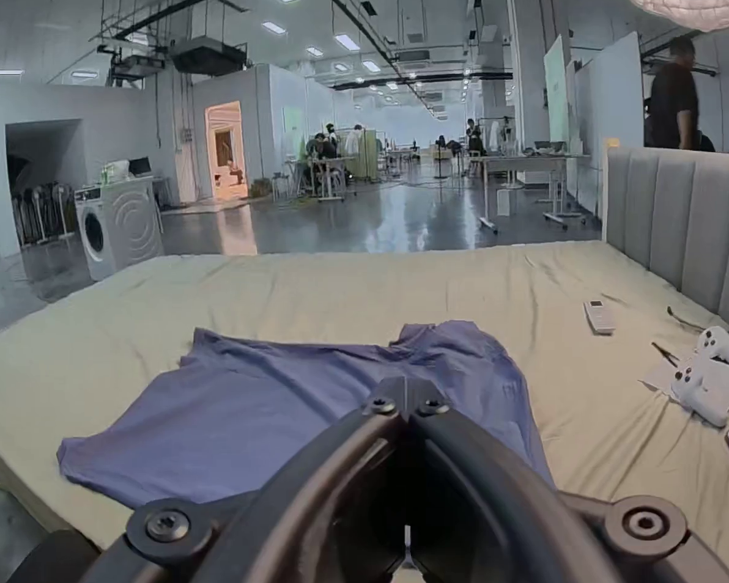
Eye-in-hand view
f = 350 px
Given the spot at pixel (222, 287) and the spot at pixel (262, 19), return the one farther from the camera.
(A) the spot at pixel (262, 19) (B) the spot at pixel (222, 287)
A
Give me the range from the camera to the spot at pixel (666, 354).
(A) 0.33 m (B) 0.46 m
B
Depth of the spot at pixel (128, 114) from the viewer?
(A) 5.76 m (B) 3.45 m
A
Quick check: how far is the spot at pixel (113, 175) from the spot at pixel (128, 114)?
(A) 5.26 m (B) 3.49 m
A
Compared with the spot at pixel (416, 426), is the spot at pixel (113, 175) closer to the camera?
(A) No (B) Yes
A
